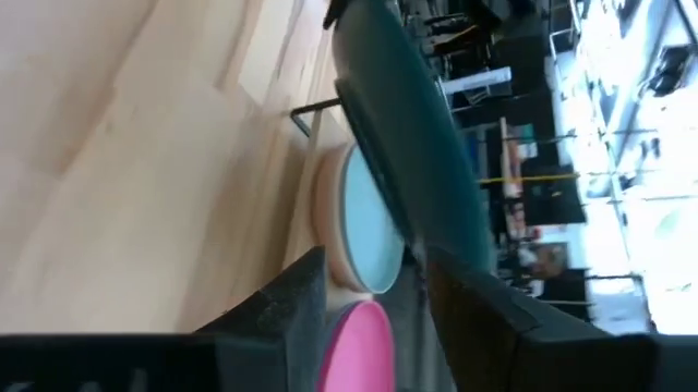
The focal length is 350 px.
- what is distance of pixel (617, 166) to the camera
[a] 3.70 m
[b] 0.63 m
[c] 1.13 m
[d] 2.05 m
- [a]
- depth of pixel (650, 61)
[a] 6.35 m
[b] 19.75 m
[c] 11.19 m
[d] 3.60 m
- [d]
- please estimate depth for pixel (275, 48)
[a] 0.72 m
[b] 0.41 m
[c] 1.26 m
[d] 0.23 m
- [b]
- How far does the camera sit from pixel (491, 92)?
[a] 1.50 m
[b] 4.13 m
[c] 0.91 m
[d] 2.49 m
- [b]
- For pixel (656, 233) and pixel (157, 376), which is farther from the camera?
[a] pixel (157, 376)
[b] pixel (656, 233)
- [b]
